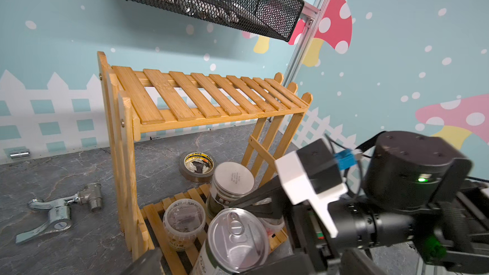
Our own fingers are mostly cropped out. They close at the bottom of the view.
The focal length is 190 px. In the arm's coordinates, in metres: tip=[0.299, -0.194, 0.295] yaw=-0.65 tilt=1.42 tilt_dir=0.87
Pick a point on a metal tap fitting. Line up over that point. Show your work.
Metal tap fitting: pixel (57, 214)
Where the gripper would land: below the picture
Error right in the picture ~ -0.257 m
Error up in the picture ~ 0.149 m
Picture right, in the arm's axes = (cos(yaw), sin(yaw)) = (cos(-0.65), sin(-0.65)) = (0.796, -0.605)
Picture up, in the arm's axes = (-sin(yaw), cos(yaw)) = (0.605, 0.796)
Move = error right * picture right + error up * picture up = -0.257 * (0.796, -0.605) + 0.149 * (0.605, 0.796) = (-0.114, 0.274) m
New position = tip + move = (0.299, -0.194) + (-0.114, 0.274) = (0.185, 0.080) m
Length of the move = sqrt((-0.114)**2 + 0.274**2) = 0.297 m
Lined up already (within 0.02 m)? 0.297 >= 0.02, so no
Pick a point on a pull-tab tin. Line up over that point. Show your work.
Pull-tab tin: pixel (235, 245)
Where the gripper would land: below the picture
Error right in the picture ~ 0.014 m
Error up in the picture ~ 0.061 m
Picture right, in the arm's axes = (cos(yaw), sin(yaw)) = (cos(-0.65), sin(-0.65)) = (0.796, -0.605)
Picture up, in the arm's axes = (-sin(yaw), cos(yaw)) = (0.605, 0.796)
Move = error right * picture right + error up * picture up = 0.014 * (0.796, -0.605) + 0.061 * (0.605, 0.796) = (0.048, 0.040) m
New position = tip + move = (0.299, -0.194) + (0.048, 0.040) = (0.347, -0.154) m
Length of the move = sqrt(0.048**2 + 0.040**2) = 0.062 m
Lined up already (within 0.02 m)? 0.062 >= 0.02, so no
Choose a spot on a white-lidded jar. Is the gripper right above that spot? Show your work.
White-lidded jar: pixel (232, 182)
Where the gripper would land: below the picture
Error right in the picture ~ 0.018 m
Error up in the picture ~ 0.218 m
Picture right, in the arm's axes = (cos(yaw), sin(yaw)) = (cos(-0.65), sin(-0.65)) = (0.796, -0.605)
Picture up, in the arm's axes = (-sin(yaw), cos(yaw)) = (0.605, 0.796)
Move = error right * picture right + error up * picture up = 0.018 * (0.796, -0.605) + 0.218 * (0.605, 0.796) = (0.146, 0.163) m
New position = tip + move = (0.299, -0.194) + (0.146, 0.163) = (0.445, -0.031) m
Length of the move = sqrt(0.146**2 + 0.163**2) = 0.219 m
Lined up (within 0.02 m)? 0.219 >= 0.02, so no
